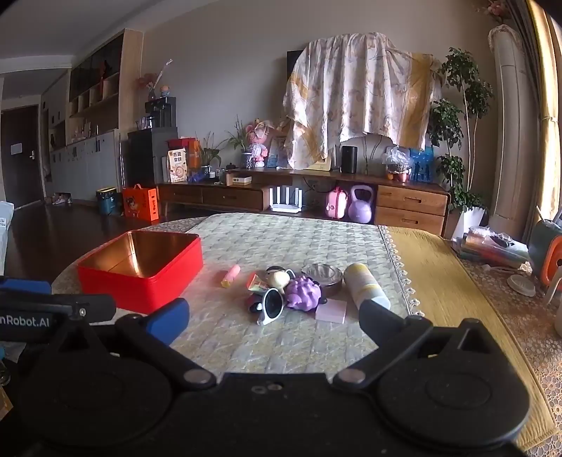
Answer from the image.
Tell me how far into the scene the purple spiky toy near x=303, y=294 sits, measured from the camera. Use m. approximately 0.350 meters
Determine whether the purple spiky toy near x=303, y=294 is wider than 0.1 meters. no
